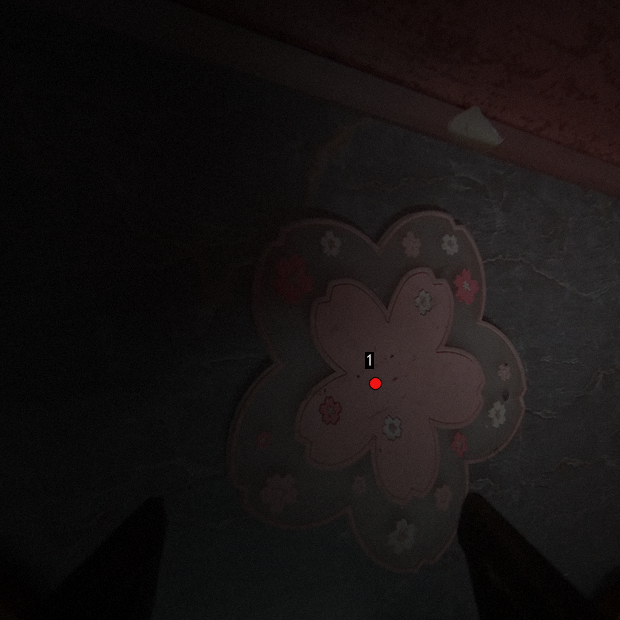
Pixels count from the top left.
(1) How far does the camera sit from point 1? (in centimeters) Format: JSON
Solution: {"answer_cm": 16.1}
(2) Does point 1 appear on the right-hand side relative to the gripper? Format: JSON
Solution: {"answer": true}
